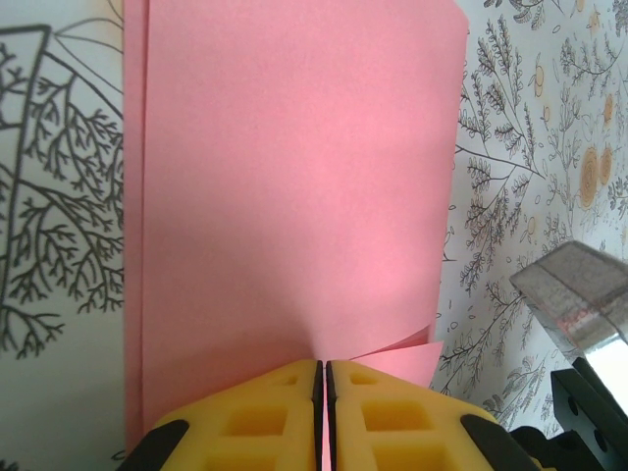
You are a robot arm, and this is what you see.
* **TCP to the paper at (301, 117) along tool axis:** 2.1 cm.
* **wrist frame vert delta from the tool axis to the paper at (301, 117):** Up: 5.8 cm.
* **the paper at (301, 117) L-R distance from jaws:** Left: 0.5 cm.
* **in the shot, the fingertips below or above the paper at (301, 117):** Below.
